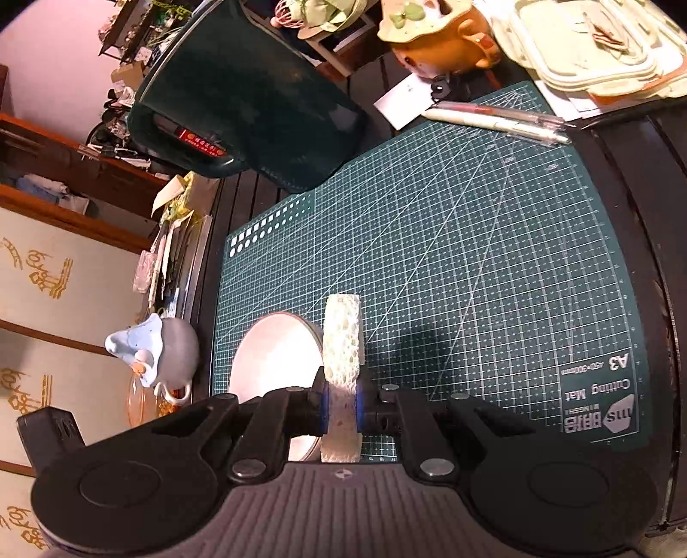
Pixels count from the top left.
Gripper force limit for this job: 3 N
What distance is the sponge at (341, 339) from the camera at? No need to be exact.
About 126 mm
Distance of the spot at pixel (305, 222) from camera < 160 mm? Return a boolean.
False
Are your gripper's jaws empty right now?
No, they are closed around a pale, textured object.
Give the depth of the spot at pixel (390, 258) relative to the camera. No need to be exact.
About 255 mm
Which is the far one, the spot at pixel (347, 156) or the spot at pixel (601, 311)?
The spot at pixel (347, 156)
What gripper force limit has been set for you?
3 N
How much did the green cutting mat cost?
I can't tell its price from a photo.
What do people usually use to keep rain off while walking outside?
An umbrella
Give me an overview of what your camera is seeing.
I'm looking at a dark slatted table with a green gridded cutting mat on it, and my black gripper is holding a pale, textured piece above a pinkish-white bowl. A large dark green container and some pens sit at the mat's edges, along with an orange pot and cream-colored trays. Off to the left there are cluttered items and light panels with gold writing.
